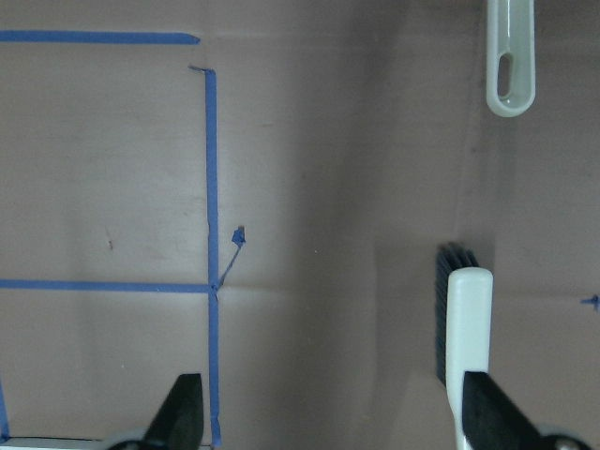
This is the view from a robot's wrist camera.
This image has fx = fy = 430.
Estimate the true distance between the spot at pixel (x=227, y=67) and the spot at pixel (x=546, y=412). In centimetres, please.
48.8 cm
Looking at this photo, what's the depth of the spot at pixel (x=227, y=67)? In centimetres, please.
39.4 cm
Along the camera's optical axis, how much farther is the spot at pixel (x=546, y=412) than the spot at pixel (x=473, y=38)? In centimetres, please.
8.7 cm
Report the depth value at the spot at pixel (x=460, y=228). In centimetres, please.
42.6 cm
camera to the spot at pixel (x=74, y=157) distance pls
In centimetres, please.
41.5 cm
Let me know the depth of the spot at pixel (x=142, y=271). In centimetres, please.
44.2 cm
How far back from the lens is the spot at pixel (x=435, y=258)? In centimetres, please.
43.3 cm
